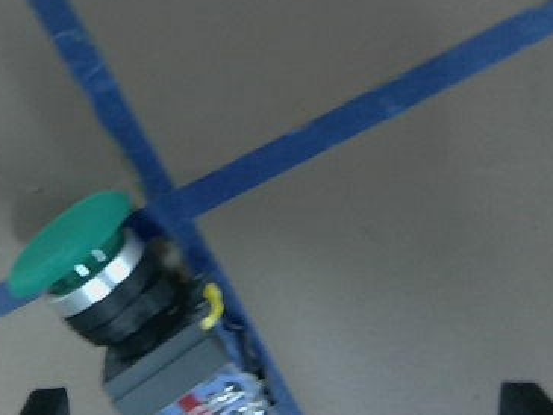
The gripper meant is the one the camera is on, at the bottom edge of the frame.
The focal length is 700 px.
am i left of the green-capped button
Yes or no?
No
Need the vertical delta between the gripper's pointing axis and the green-capped button in gripper coordinates. In inches, please. Use signs: + is up.
1.3
